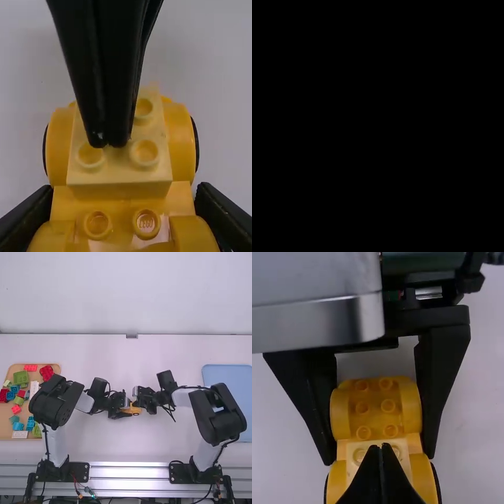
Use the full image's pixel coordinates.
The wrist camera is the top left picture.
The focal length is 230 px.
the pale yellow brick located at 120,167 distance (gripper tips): 2.9cm
